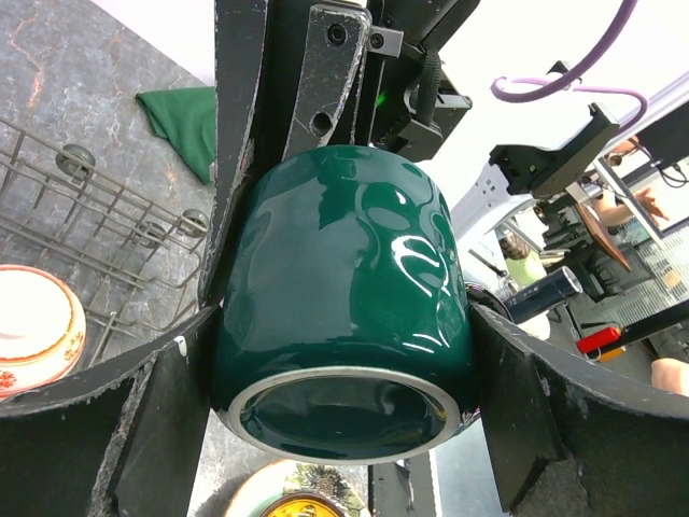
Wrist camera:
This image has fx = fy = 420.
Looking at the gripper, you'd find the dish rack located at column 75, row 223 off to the left in this shot.
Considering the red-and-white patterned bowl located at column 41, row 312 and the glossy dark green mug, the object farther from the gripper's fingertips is the red-and-white patterned bowl.
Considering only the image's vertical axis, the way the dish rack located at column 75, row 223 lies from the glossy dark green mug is up.
